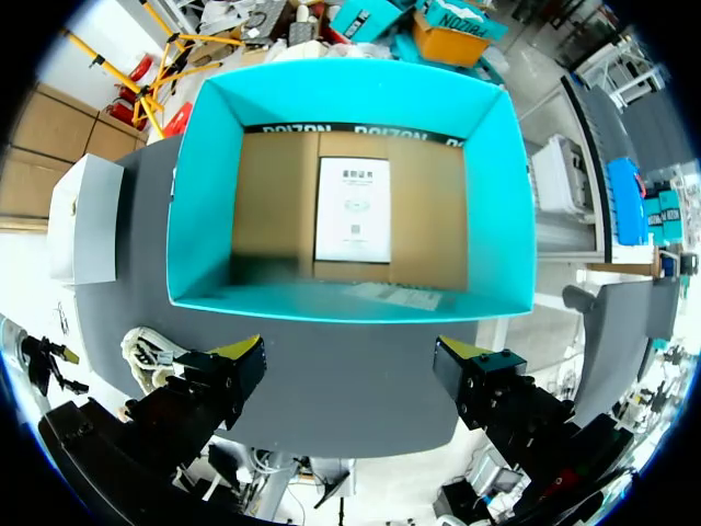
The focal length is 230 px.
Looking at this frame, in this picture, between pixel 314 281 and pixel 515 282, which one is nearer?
pixel 515 282

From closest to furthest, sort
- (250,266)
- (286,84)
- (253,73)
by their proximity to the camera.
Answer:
(253,73)
(286,84)
(250,266)

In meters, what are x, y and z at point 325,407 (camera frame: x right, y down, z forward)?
(-0.048, 0.261, 0.352)

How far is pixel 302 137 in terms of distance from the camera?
13.42 inches

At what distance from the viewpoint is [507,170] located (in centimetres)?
23.1

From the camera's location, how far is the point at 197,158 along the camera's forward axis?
0.22m

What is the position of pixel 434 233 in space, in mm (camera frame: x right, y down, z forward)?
(127, -41, 344)

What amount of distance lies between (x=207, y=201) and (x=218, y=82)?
0.17 m

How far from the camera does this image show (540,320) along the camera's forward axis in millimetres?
481

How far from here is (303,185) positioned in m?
0.34

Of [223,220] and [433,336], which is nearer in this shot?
[223,220]

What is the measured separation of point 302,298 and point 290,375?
0.624ft

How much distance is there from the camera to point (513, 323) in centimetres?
46.7

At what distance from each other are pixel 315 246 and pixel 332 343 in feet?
0.51

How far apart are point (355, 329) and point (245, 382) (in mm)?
282

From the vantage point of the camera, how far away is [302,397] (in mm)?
351

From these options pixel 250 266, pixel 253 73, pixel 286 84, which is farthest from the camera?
pixel 250 266

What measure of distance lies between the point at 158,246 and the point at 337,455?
563mm

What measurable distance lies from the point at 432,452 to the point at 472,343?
278 mm

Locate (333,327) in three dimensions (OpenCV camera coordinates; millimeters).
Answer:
(-30, 104, 350)

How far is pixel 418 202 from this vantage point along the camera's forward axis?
1.132 feet

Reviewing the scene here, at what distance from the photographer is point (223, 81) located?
20.0cm

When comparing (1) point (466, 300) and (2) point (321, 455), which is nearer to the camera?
(1) point (466, 300)
